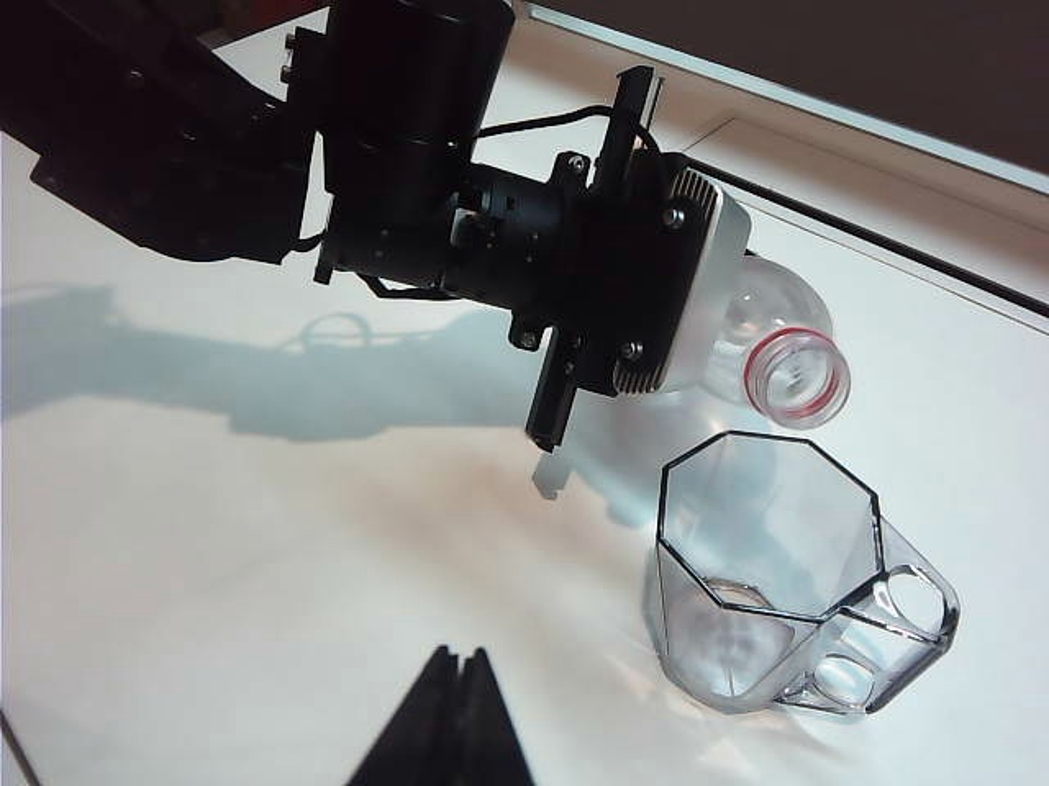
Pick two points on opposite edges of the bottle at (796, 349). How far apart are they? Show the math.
Real size ≈ 4.6 cm
Edge pixels: (721, 324), (848, 367)
Apparent size = √((848 - 721)² + (367 - 324)²) = 134 px
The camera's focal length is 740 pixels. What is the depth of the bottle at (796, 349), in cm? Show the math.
Depth = focal length × real size / apparent size = 740 × 4.6 / 134 = 25.4 cm
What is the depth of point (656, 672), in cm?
33.5
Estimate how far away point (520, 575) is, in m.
0.37
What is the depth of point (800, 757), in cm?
30.9
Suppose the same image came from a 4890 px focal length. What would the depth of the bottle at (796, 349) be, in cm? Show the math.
Depth = focal length × real size / apparent size = 4890 × 4.6 / 134 = 167.9 cm
